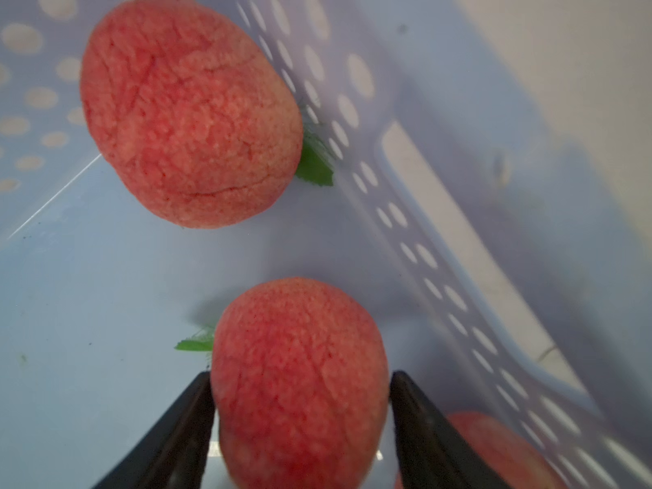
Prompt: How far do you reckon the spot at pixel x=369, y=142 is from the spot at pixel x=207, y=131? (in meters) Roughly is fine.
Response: roughly 0.04 meters

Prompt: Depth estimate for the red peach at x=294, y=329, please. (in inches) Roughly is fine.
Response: About 3 inches.

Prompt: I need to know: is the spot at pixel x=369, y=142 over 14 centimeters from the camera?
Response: Nope

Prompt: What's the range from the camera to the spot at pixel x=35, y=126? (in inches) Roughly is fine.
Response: Roughly 3 inches.

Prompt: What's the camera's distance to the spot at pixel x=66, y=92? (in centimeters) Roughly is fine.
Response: The depth is 8 centimeters.

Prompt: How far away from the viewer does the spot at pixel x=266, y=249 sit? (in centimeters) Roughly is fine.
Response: Around 12 centimeters.

